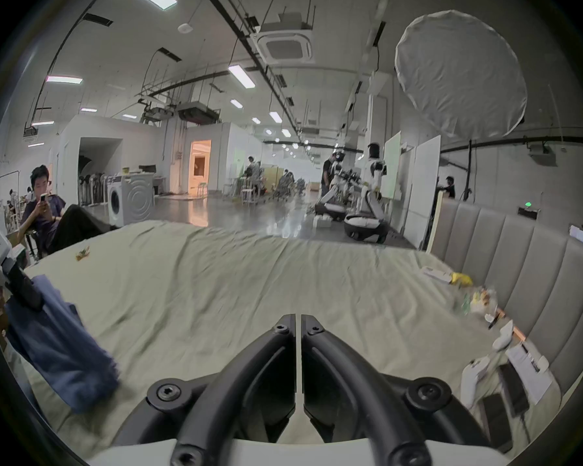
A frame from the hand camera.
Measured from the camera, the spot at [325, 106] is 6.5 m away.
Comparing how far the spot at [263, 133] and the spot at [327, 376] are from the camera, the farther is the spot at [263, 133].
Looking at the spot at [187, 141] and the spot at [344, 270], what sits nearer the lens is the spot at [344, 270].
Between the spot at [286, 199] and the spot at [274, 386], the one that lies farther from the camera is the spot at [286, 199].
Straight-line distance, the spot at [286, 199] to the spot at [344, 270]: 6.1 m.
